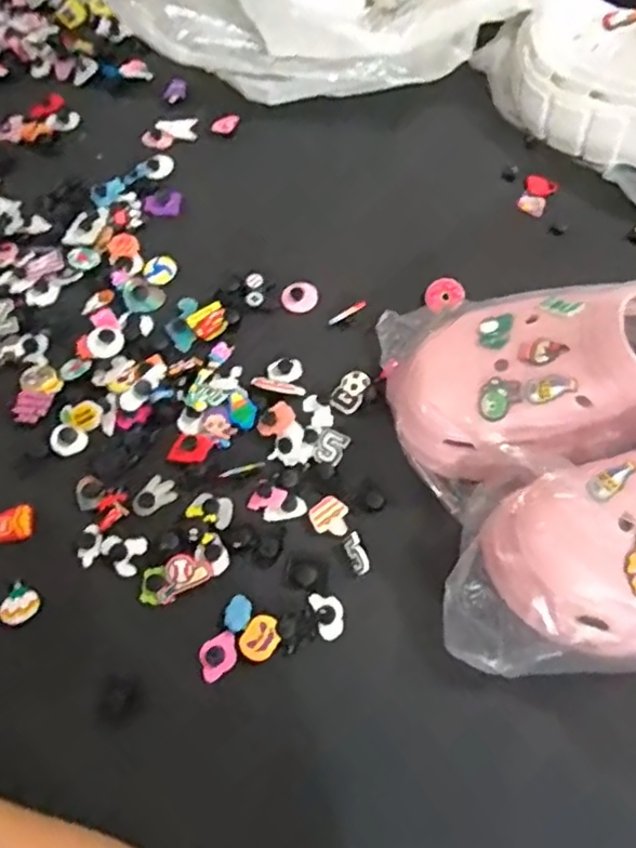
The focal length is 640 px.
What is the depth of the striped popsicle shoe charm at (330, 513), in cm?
42.7
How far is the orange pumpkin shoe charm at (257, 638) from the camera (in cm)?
39.4
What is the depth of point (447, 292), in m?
0.50
